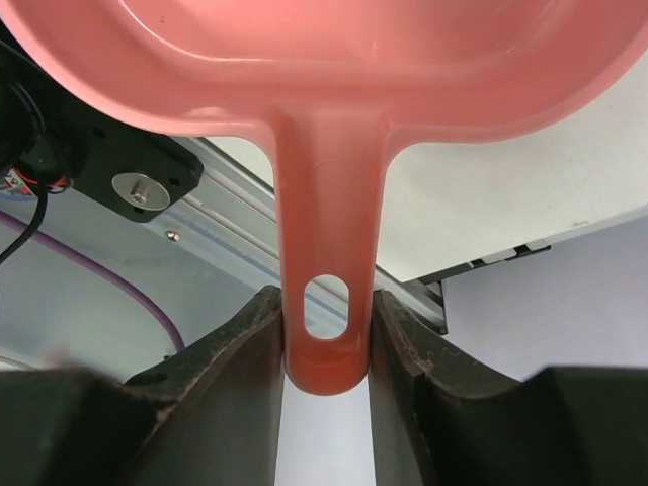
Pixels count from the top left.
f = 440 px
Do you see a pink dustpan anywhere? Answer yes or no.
yes
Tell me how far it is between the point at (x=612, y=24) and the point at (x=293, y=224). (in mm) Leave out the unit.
83
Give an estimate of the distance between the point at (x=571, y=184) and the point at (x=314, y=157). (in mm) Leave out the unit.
149
